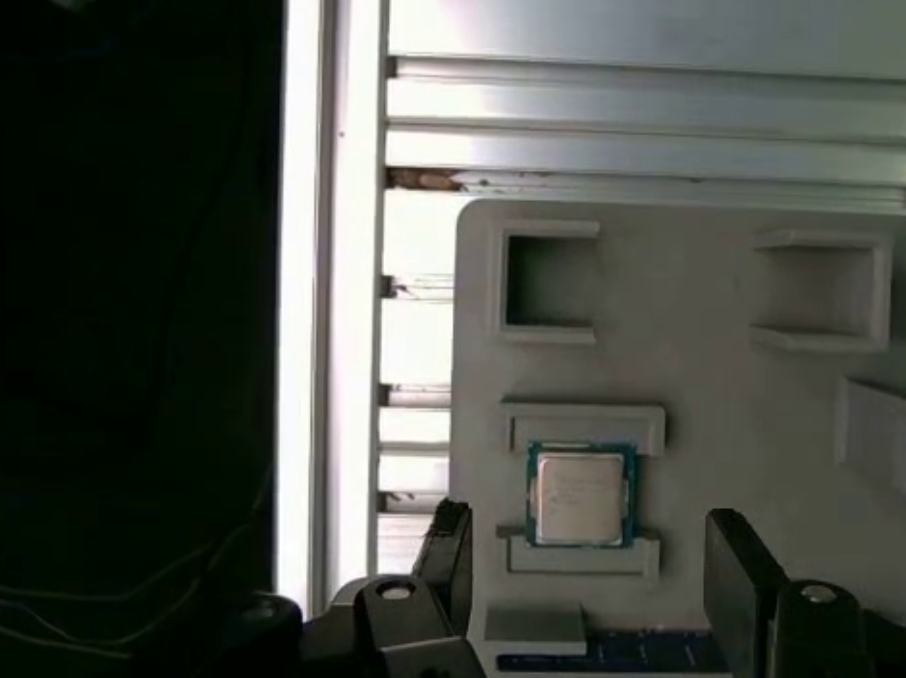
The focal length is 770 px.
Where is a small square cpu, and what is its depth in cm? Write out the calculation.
Location: (581, 484)
Endpoints: (529, 493), (633, 497)
Apparent span = √((633 − 529)² + (497 − 493)²) = 104 px
Physical span ≈ 3.6 cm
Depth = focal length × physical span ÷ apparent span = 770 × 3.6 ÷ 104 = 26.7 cm
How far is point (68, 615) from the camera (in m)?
1.118
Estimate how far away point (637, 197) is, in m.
0.285
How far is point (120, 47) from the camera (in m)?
1.084
